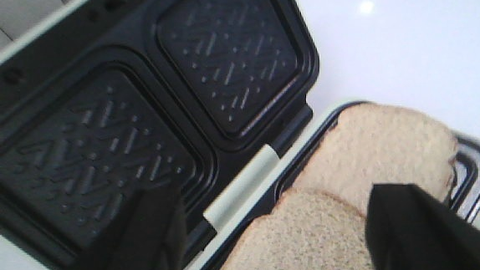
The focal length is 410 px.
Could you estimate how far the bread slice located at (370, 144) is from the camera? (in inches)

12.1

